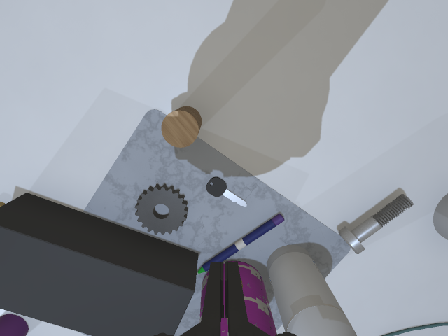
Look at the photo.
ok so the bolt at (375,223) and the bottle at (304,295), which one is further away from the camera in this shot bolt
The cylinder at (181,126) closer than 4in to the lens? No
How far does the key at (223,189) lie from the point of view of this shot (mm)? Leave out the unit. 301
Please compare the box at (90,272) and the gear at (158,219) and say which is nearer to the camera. box
